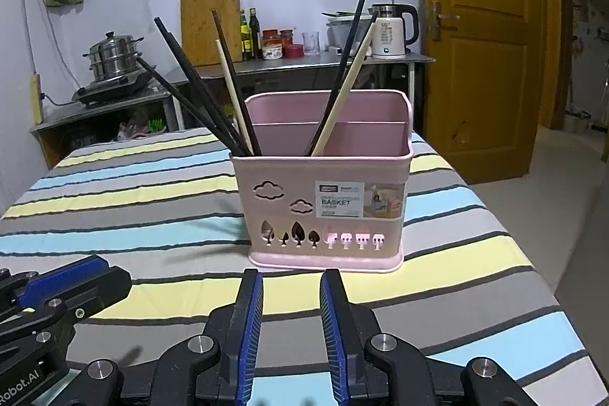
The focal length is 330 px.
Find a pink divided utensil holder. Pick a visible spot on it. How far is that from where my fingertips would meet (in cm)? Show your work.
Where the fingertips would meet: pixel (290, 286), depth ≈ 12.9 cm
Pink divided utensil holder: pixel (334, 210), depth ≈ 26.7 cm
Ahead = object depth - fingertip depth = 26.7 - 12.9 = 13.8 cm
Right of the fingertips ≈ 3.6 cm
Down from the fingertips ≈ -2.4 cm
Straight-line distance = √(ahead² + right² + down²) = √(13.8² + 3.6² + (-2.4)²) = 14.5 cm
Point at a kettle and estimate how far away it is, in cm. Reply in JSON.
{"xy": [388, 44], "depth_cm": 122.3}
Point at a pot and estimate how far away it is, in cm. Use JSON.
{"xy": [115, 57], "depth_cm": 126.8}
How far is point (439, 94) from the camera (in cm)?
143.1
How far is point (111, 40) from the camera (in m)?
1.24
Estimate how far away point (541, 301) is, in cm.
21.3
